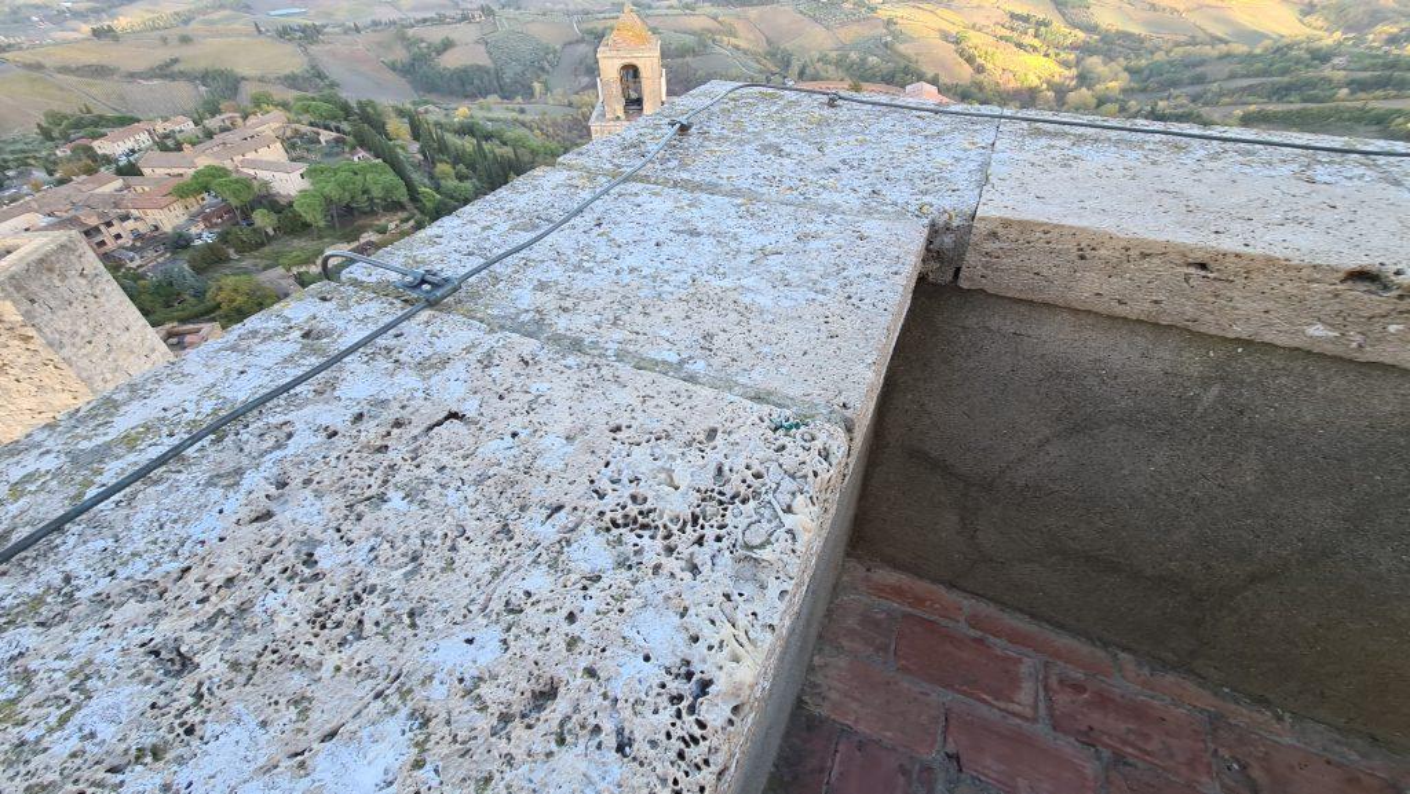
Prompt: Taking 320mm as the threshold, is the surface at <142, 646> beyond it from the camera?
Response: yes

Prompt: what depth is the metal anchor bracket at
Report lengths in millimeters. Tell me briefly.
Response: 733mm from the camera.

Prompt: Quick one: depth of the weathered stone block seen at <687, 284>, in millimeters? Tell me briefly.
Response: I'd estimate 731mm.

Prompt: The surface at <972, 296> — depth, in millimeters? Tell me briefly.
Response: Estimated at 855mm.

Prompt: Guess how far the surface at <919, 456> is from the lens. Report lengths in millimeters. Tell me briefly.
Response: The camera is 939mm from the surface at <919, 456>.

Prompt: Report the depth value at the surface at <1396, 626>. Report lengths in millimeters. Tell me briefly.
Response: Looks like 817mm.

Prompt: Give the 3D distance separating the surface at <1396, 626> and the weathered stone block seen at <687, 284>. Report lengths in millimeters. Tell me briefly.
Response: I get 867mm.

